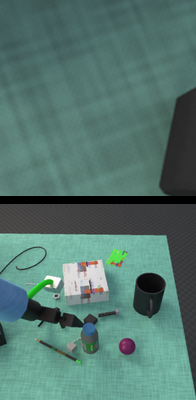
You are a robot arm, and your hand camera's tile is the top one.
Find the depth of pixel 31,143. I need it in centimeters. About 13.8 centimeters.
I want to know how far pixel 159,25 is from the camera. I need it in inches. About 6.3 inches.
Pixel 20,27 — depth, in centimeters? About 14.5 centimeters.
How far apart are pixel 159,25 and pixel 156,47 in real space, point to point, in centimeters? About 0.7 centimeters.
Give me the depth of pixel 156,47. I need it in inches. About 6.2 inches.
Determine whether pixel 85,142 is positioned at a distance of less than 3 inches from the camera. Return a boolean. False
